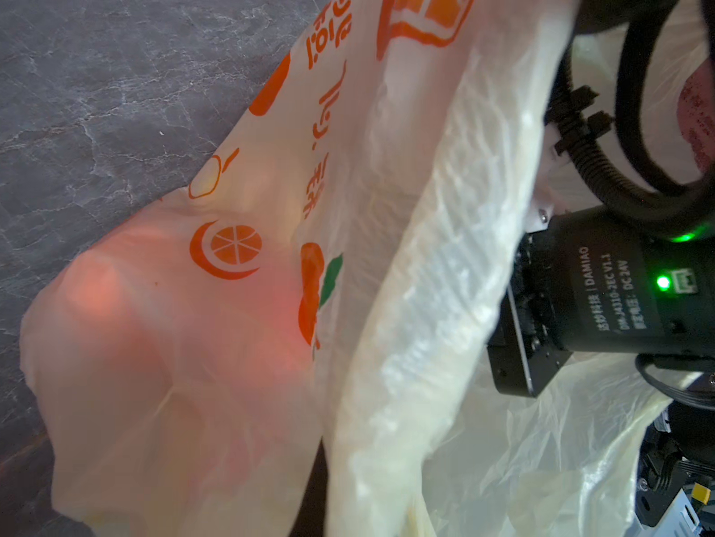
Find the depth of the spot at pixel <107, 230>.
7.8 inches.
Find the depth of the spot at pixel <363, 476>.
2.4 inches.
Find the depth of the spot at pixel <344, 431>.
2.5 inches.
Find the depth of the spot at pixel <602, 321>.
4.5 inches.
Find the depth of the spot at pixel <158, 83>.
9.5 inches.
